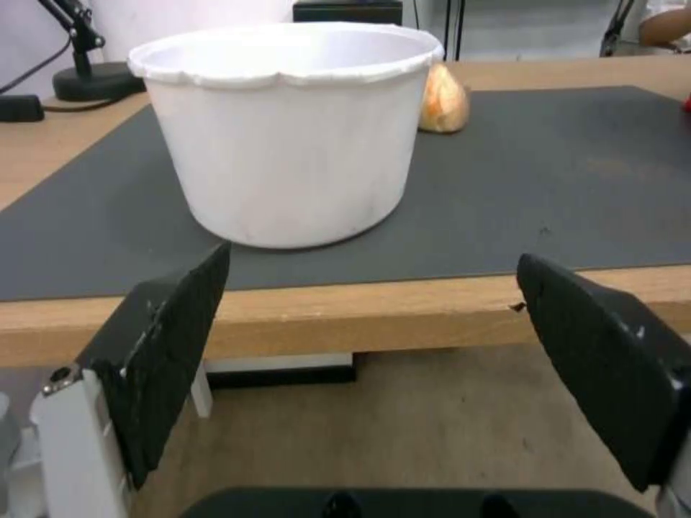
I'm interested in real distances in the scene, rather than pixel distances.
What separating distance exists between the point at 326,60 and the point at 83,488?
1.160ft

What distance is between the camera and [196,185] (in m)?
0.24

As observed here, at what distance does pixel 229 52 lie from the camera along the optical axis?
1.111 ft

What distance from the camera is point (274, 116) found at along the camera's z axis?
192 millimetres

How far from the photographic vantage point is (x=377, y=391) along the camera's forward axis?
1132 mm

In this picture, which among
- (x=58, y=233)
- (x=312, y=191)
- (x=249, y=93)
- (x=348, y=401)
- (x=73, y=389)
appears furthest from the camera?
(x=348, y=401)

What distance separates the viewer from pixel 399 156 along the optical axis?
0.816 ft

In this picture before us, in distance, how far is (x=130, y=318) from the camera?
82 millimetres

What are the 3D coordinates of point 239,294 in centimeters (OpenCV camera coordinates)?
(-6.6, 1.6, 21.9)

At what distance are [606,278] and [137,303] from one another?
0.836 feet

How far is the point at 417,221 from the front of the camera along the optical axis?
0.892ft

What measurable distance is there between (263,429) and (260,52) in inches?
35.81

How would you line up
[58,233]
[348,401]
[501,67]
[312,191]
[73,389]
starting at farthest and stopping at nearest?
[348,401], [501,67], [58,233], [312,191], [73,389]

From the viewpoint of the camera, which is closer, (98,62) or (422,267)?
(422,267)

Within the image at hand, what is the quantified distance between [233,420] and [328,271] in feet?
3.28

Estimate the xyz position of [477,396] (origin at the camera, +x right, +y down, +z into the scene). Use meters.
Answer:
(0.419, 0.325, 1.104)

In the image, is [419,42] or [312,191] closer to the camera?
[312,191]

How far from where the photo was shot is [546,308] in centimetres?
10.3

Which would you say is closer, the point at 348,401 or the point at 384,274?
the point at 384,274

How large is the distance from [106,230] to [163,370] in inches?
9.13

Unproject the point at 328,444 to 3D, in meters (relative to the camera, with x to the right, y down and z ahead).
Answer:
(-0.048, 0.406, 1.021)

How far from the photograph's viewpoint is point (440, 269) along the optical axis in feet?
0.76

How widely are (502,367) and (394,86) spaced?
1152 mm
